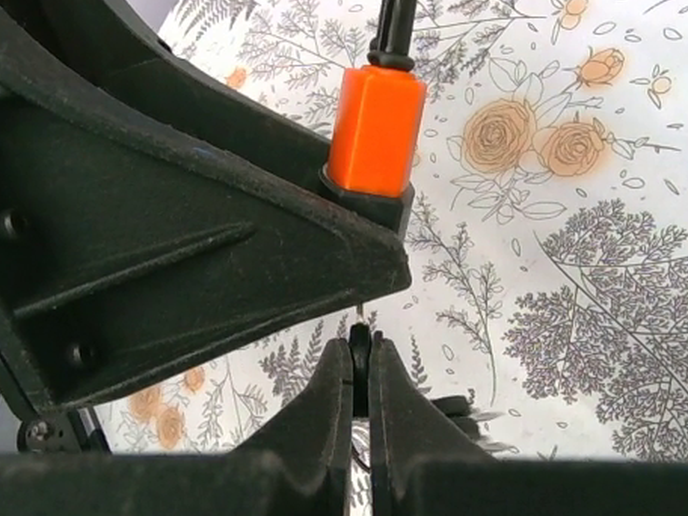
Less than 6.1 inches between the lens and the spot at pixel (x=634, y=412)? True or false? false
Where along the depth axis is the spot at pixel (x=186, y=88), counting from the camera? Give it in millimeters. About 169 millimeters from the camera.
